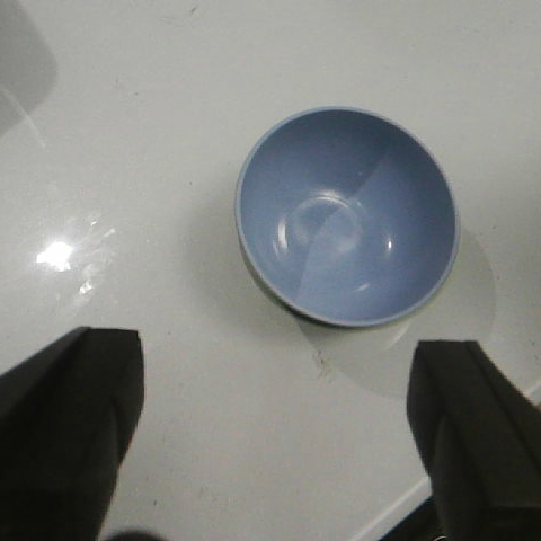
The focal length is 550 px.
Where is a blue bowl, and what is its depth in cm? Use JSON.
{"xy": [347, 222], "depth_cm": 38.0}
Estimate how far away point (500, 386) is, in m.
0.10
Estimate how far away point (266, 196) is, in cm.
35.1
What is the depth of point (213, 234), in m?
0.40
